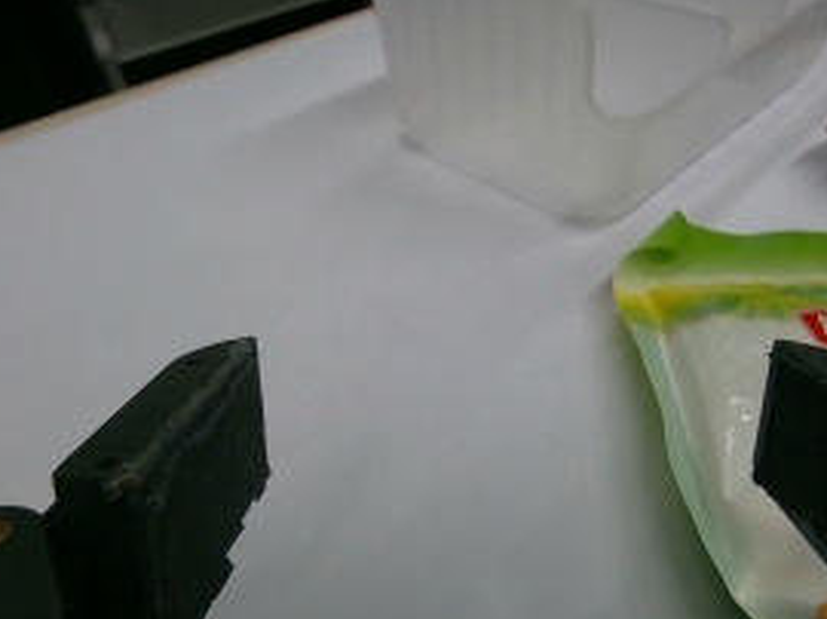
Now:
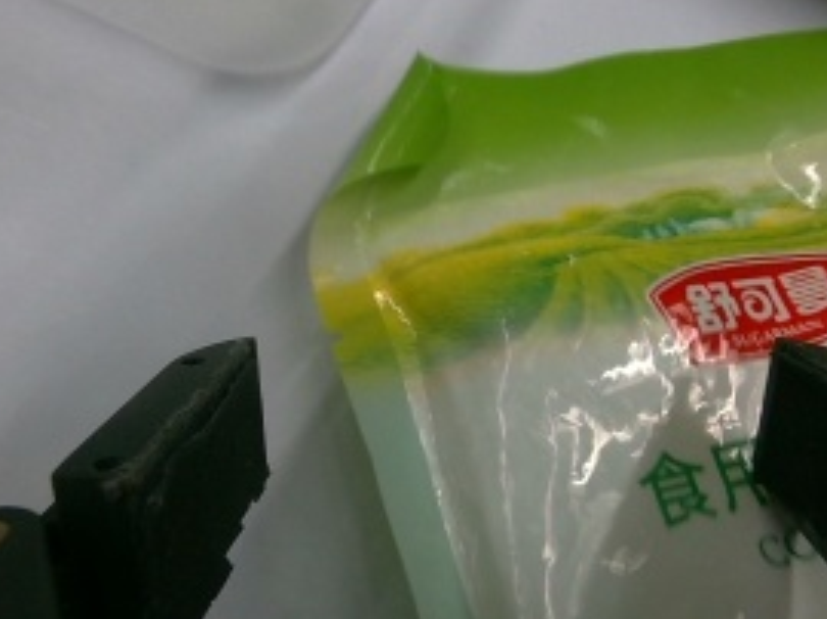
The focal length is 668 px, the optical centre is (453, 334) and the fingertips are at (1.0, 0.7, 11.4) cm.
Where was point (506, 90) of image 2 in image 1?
[725, 234]
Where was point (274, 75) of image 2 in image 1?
[596, 219]
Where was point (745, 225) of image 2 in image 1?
out of view
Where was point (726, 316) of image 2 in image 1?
out of view
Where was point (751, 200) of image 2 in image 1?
out of view
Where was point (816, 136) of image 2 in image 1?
out of view
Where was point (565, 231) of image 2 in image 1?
[749, 288]
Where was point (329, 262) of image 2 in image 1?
[622, 287]
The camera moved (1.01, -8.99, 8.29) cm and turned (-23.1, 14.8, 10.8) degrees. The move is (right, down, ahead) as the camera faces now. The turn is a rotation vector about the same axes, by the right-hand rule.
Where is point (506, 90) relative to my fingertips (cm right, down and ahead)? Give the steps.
Same point in image 1: (725, 234)
Lens distortion: small
Corrected for the turn = (725, 234) rotated by (23.1, -14.8, -10.8) degrees = (514, -99)
Shift in y = -99 − 90 = -189 px
Pixels from centre = -99 − 334 = -433 px
Depth = (focal length × move down − pixels from centre × move ahead) / shift = (668 × (-8.99) − (-433) × 8.29) / (-189) = (-6005.32 − (-3589.57)) / (-189) = -2415.75 / (-189) = 12.8 cm
Right of the camera = (x − centre x) × depth / focal length = (506 − 453) × 12.8 / 668 = 1.0 cm
Down from the camera = (y − centre y) × depth / focal length = (90 − 334) × 12.8 / 668 = -4.7 cm
Offset = (right, down, depth) − fingertips = (1.0, -4.7, 12.8) − (1.0, 0.7, 11.4) = (0.0, -5.4, 1.4) cm
Would closing now pinch that exact spot? no
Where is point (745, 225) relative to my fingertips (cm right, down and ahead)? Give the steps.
Same point in image 1: out of view, so can't triangulate
Depth ≈ 12.2 cm
Right of the camera = (x − centre x) × depth / focal length = (745 − 453) × 12.2 / 668 = 5.3 cm
Down from the camera = (y − centre y) × depth / focal length = (225 − 334) × 12.2 / 668 = -2.0 cm
Offset = (right, down, depth) − fingertips = (5.3, -2.0, 12.2) − (1.0, 0.7, 11.4) = (4.3, -2.7, 0.8) cm
Would closing now pinch that exact spot? no
